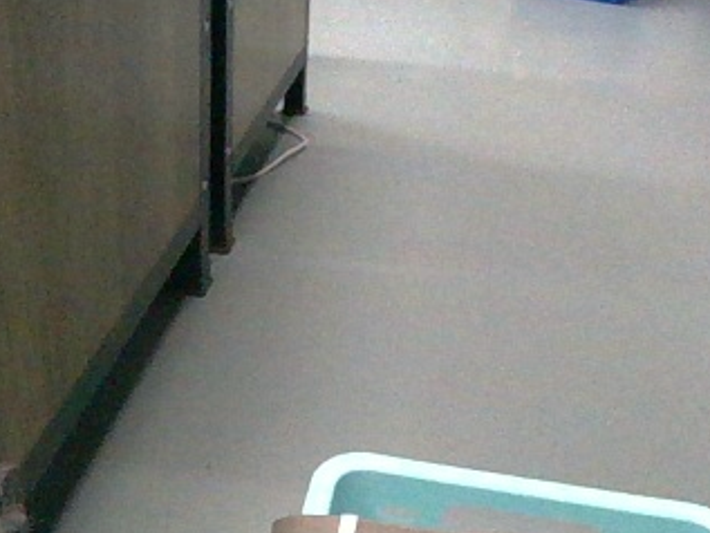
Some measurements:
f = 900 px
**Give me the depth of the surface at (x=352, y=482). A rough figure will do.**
26 in.

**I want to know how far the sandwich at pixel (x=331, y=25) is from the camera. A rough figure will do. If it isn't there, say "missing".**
missing

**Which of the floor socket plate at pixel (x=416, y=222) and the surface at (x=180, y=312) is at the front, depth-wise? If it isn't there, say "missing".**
missing

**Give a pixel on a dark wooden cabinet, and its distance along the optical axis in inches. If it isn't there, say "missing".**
(x=25, y=101), 24 in

